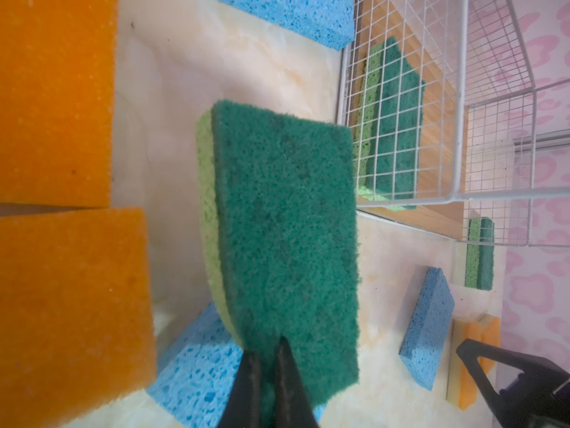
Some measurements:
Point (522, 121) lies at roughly 670 mm from the camera.
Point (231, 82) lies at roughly 140 mm from the camera.
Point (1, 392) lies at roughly 67 mm from the camera.
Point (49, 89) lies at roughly 74 mm from the camera.
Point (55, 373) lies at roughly 75 mm from the camera.
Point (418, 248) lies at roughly 314 mm from the camera.
